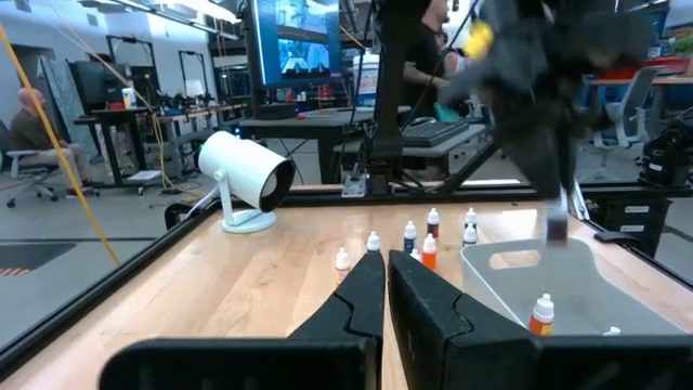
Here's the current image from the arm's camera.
How far apart sideways are the gripper tips and the tiny bottle @ (543, 314), and in what direction?
Right by 0.165 meters.
What vertical offset, in the gripper frame, lies between the tiny bottle @ (543, 314) and the gripper's approach axis?
Down by 0.151 meters.
Robot self-check: advance 0.2 meters in gripper direction; still short of the tiny bottle @ (543, 314)? (Y/N)
N.
